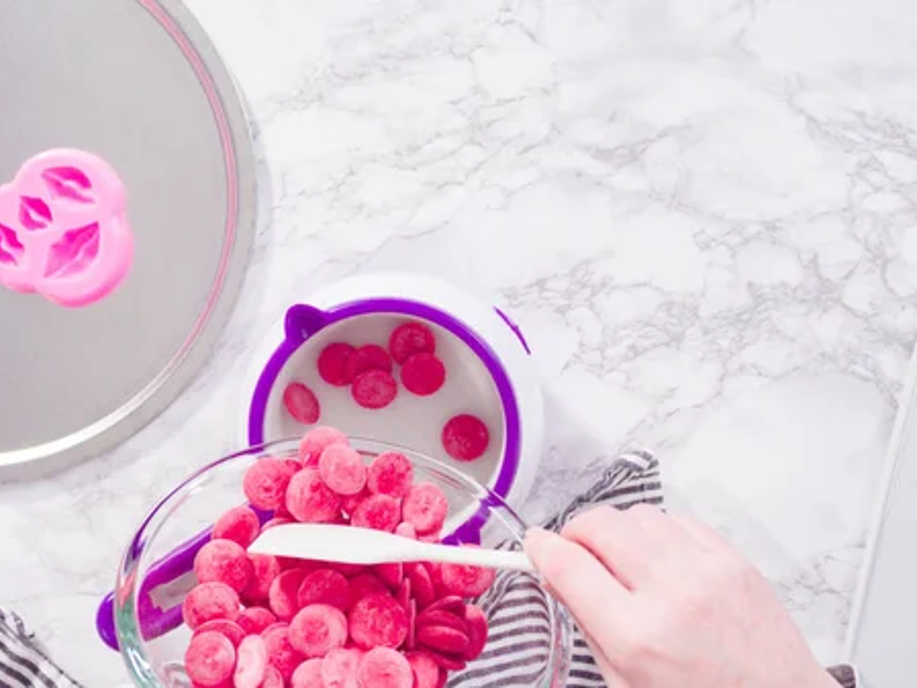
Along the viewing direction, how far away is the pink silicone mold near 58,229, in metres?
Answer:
0.851 m.
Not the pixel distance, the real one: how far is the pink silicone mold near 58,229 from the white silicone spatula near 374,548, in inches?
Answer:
11.3 in.
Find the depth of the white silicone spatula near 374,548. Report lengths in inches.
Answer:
26.8 in.
